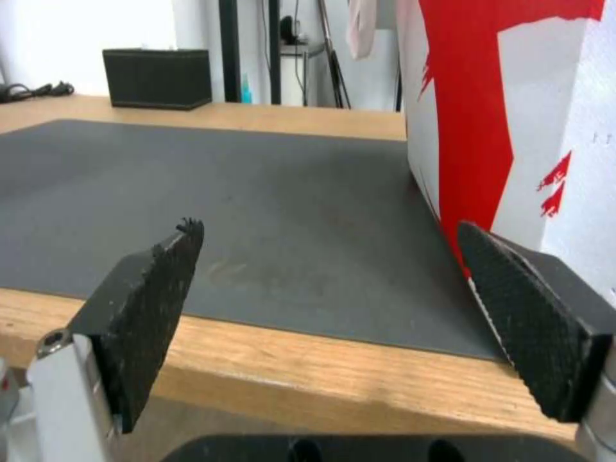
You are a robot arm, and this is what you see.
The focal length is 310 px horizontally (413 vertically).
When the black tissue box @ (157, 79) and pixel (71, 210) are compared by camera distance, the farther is the black tissue box @ (157, 79).
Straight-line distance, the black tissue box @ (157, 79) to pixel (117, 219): 48.3cm.
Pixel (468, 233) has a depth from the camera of 12.1cm.
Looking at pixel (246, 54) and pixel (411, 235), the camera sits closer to pixel (411, 235).
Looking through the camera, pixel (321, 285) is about 24.7cm away.
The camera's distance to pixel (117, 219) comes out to 31.7cm.
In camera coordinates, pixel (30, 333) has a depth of 20.4cm.
